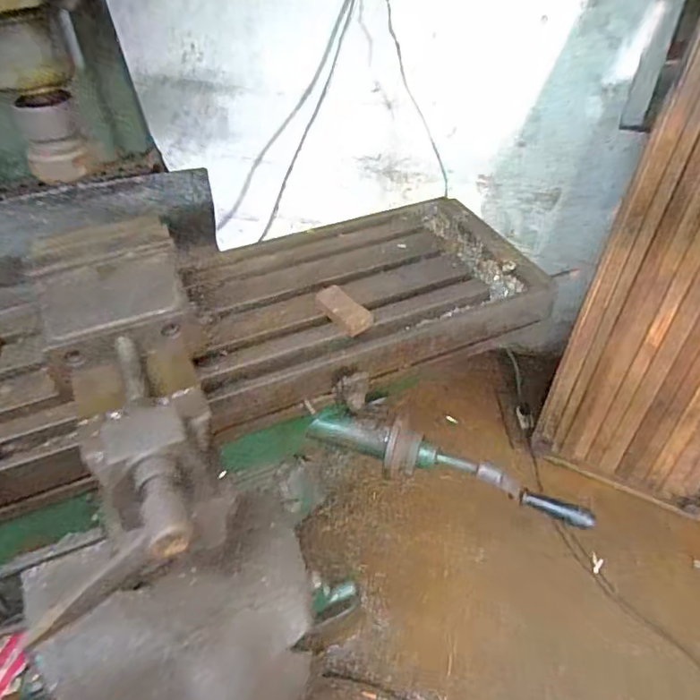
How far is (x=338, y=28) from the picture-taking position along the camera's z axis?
151.9cm

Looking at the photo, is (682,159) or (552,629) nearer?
(682,159)

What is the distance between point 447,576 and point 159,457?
3.997ft

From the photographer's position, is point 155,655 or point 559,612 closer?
point 155,655

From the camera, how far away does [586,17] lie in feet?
4.488

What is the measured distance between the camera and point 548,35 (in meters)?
1.403

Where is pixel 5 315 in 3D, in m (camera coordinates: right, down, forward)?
(-0.413, -0.041, 0.698)

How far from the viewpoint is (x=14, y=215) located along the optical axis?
963 millimetres

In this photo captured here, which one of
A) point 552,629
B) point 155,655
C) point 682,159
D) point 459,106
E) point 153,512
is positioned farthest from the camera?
point 459,106

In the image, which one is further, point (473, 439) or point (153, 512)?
point (473, 439)

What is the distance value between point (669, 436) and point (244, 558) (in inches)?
50.94

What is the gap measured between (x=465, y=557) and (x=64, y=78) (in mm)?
1359

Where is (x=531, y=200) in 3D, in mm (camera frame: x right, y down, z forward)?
(524, -431, 1681)

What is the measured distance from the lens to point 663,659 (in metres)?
1.341

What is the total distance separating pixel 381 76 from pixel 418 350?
3.755ft

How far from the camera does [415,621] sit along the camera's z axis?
143.3 centimetres

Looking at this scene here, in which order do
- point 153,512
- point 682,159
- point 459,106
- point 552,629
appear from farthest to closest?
1. point 459,106
2. point 552,629
3. point 682,159
4. point 153,512

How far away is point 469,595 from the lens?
1.432 meters

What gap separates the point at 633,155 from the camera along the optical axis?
1507 mm

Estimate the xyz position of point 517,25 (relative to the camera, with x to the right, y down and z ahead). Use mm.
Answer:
(407, -788, 1411)

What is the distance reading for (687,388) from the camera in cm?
146.9

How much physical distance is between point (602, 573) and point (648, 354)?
0.571 meters

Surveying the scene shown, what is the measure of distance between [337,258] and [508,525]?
40.47 inches
